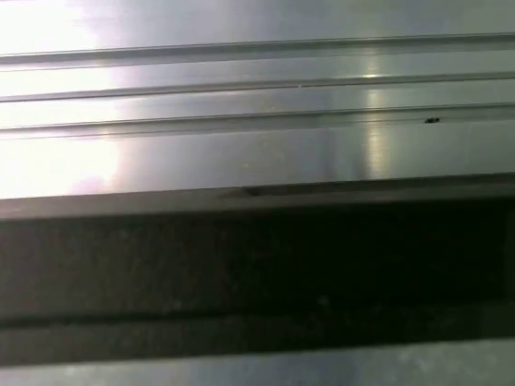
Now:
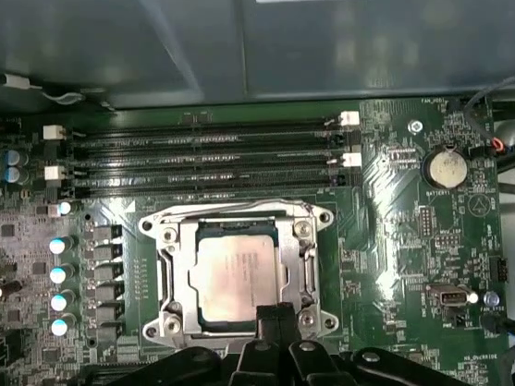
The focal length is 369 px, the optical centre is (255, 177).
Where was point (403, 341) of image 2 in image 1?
out of view
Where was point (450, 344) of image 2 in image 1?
out of view
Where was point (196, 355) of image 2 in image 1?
on the gripper
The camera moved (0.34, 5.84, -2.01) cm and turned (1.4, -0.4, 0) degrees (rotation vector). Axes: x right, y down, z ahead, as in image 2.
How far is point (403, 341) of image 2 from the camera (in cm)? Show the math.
Match in image 1: out of view, so can't triangulate
Depth by eye ≈ 19.4 cm
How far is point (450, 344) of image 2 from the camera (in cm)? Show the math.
Match in image 1: out of view, so can't triangulate
Depth by eye ≈ 19.4 cm
